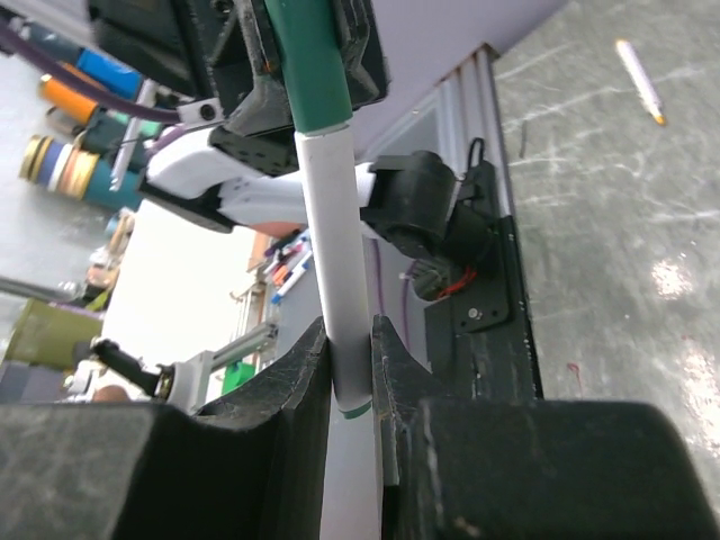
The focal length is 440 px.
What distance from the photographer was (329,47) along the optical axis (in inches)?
3.28

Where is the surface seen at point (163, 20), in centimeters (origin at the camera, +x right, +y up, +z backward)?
(-9.9, 11.9, -21.1)

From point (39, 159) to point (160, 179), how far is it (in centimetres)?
219.7

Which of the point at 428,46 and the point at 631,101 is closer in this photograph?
the point at 631,101

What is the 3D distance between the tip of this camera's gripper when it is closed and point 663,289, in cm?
28.9

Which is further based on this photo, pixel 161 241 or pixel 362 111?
pixel 161 241

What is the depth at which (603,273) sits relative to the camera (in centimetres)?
36.9

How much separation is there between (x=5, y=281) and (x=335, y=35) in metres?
2.556

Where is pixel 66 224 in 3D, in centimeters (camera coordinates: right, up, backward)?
(-157.9, 22.6, -228.6)

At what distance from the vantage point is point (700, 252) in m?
0.317

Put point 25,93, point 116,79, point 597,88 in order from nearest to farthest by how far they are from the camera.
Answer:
point 597,88 < point 116,79 < point 25,93

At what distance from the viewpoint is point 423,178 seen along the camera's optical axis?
0.391m

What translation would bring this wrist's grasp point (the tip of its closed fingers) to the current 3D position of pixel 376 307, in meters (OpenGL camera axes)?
(0.016, -0.036, -0.455)

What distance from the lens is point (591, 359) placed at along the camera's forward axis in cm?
35.4

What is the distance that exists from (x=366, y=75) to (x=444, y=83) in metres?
0.562

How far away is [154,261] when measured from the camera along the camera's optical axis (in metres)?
2.252

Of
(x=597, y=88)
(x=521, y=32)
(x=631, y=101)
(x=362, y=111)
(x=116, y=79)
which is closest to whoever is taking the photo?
(x=631, y=101)

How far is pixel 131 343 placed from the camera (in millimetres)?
2049

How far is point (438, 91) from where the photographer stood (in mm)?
653

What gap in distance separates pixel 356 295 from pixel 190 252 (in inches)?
96.09

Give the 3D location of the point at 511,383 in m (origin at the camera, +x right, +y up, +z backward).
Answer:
(0.130, -0.106, -0.402)

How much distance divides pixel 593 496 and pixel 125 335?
2.342m

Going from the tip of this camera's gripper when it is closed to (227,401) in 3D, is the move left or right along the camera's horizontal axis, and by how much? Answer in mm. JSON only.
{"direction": "left", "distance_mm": 19}

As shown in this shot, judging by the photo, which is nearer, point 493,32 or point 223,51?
point 223,51

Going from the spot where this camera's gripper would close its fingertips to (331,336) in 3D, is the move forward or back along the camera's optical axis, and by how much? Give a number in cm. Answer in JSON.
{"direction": "back", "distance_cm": 2.4}

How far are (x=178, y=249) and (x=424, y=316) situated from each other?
2.113m

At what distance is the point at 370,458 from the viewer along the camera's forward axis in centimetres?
51.4
